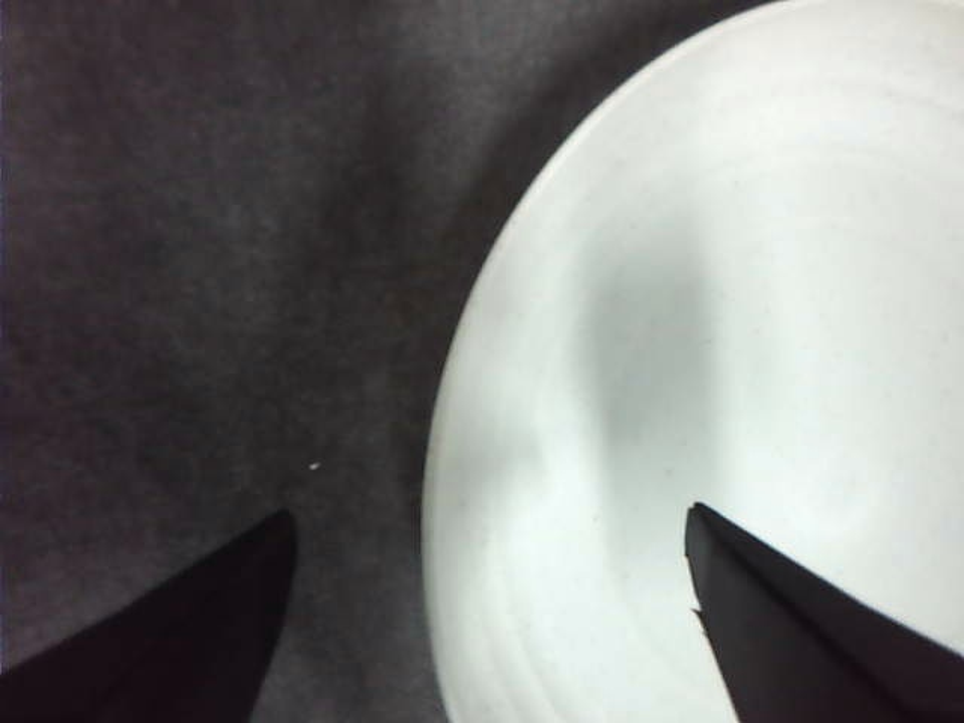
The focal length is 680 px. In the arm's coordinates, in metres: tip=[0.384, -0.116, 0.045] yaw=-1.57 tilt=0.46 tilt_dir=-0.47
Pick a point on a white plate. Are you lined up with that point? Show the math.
White plate: pixel (708, 377)
Where the gripper would land: (492, 521)
Offset right in the picture ≈ 0.052 m
Offset up in the picture ≈ 0.027 m
Picture right, in the arm's axes = (cos(yaw), sin(yaw)) = (cos(-1.57), sin(-1.57)) = (0.001, -1.000)
Picture up, in the arm's axes = (-sin(yaw), cos(yaw)) = (1.000, 0.001)
Move = offset right * picture right + offset up * picture up = 0.052 * (0.001, -1.000) + 0.027 * (1.000, 0.001) = (0.027, -0.052) m
Goal = tip + move = (0.384, -0.116) + (0.027, -0.052) = (0.411, -0.168) m
Distance to move = sqrt(0.027^2 + (-0.052)^2) = 0.059 m
Lined up (within 0.02 m)? 0.059 >= 0.02, so no
